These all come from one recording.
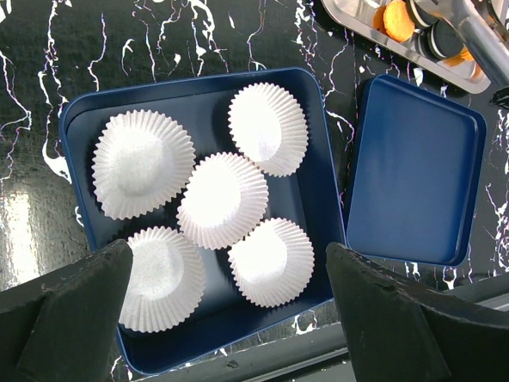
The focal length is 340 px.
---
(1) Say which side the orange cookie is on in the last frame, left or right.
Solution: right
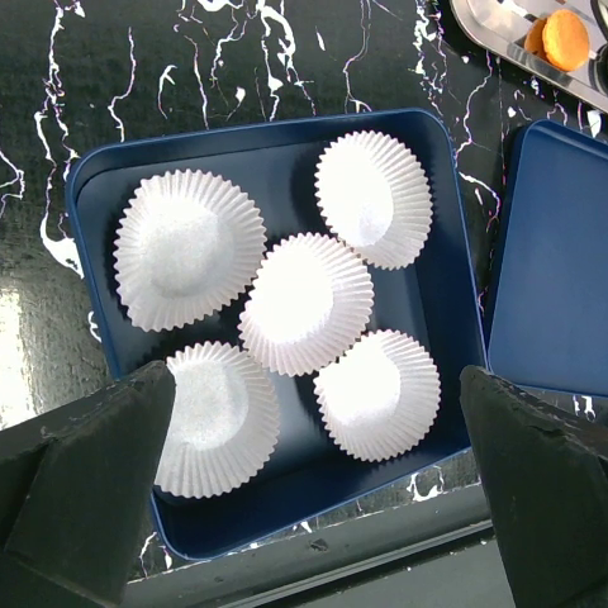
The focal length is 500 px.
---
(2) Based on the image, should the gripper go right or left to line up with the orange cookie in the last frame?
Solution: right
